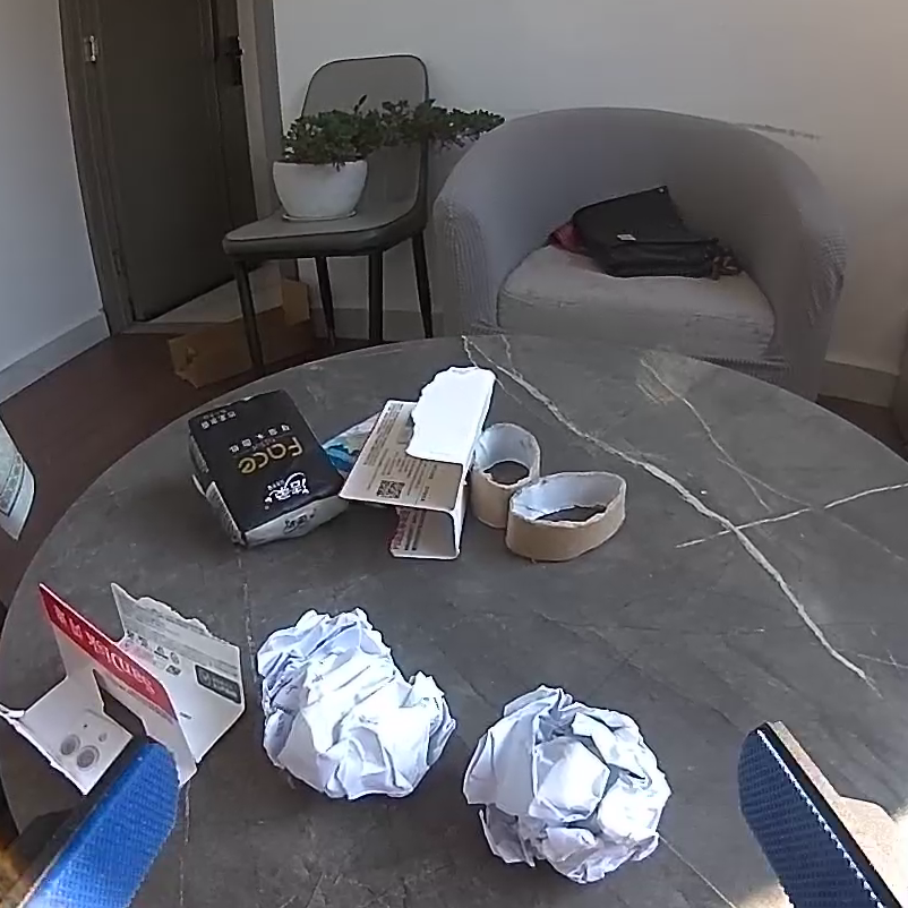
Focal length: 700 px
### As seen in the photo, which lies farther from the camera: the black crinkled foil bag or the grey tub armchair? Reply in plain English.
I'd go with the grey tub armchair.

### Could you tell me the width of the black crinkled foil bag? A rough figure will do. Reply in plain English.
Best guess: 6 centimetres.

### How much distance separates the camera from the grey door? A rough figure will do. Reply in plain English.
Estimated at 211 centimetres.

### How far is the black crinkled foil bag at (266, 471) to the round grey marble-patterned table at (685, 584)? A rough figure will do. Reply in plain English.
About 19 centimetres.

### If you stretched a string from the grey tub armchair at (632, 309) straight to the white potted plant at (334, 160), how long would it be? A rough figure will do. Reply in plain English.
Somewhere around 72 centimetres.

